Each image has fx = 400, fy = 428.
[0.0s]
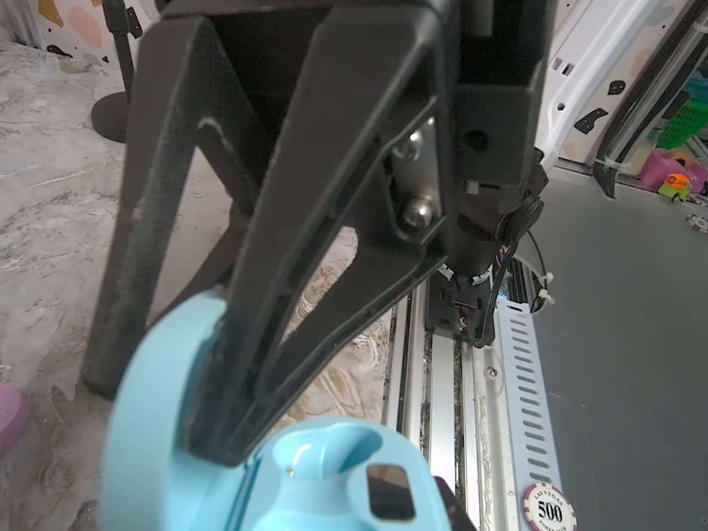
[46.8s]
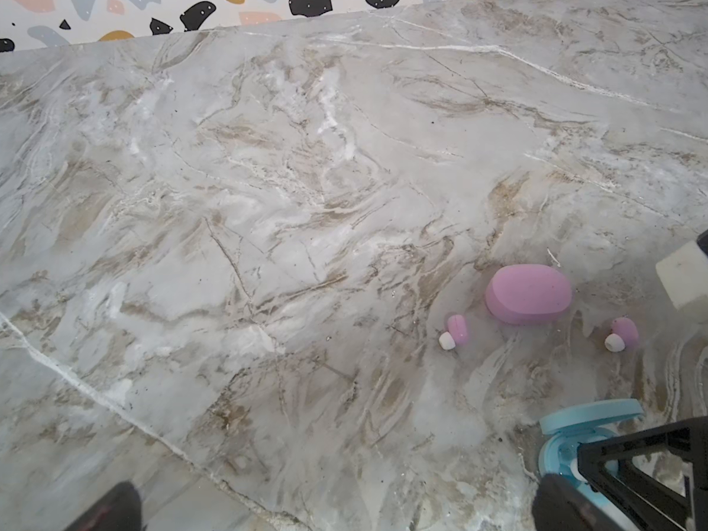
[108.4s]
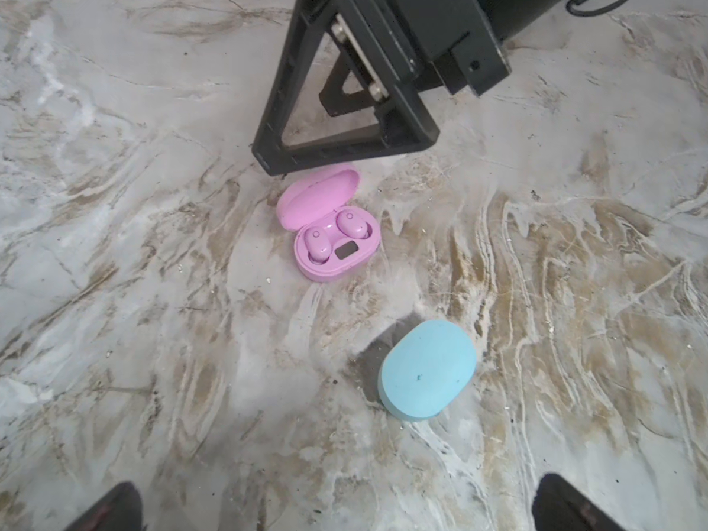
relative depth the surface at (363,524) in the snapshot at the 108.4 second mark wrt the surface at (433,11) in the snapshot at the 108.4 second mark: 6.9 cm.
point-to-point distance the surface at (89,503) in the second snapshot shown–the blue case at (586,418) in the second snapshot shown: 30.8 cm.
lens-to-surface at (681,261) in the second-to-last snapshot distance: 18.7 cm.
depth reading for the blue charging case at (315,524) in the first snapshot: 6.4 cm.
